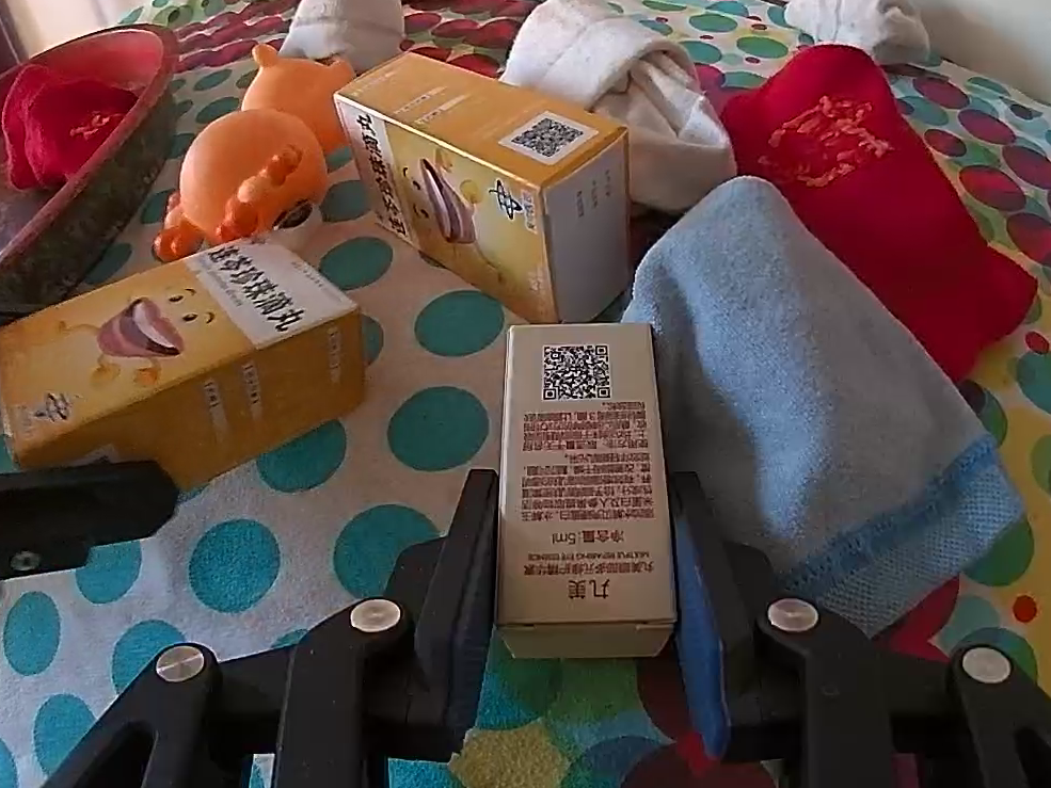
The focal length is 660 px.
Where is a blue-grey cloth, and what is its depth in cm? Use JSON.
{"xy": [835, 449], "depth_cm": 11.3}
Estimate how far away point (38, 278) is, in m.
0.175
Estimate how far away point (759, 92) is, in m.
0.176
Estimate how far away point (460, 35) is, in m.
0.307
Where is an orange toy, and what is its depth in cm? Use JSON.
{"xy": [302, 89], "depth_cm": 19.2}
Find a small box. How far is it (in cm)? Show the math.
Location: (586, 526)
Edges: (501, 492), (666, 489)
Size in the image = sqrt((666 - 501)^2 + (492 - 489)^2) = 165 px
Actual size ≈ 2.8 cm
Depth = focal length * actual size / size in the image = 660 * 2.8 / 165 = 11.2 cm
